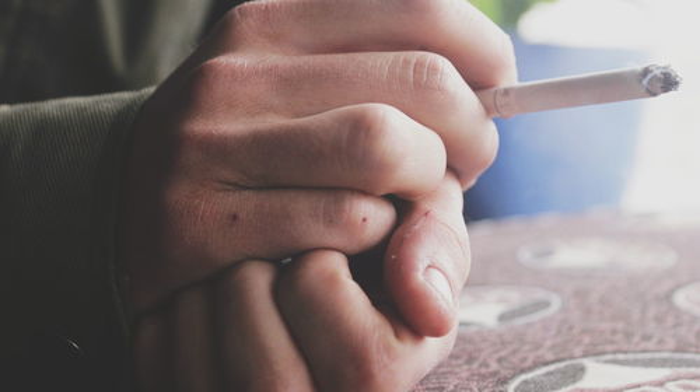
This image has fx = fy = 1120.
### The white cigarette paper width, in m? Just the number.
0.007

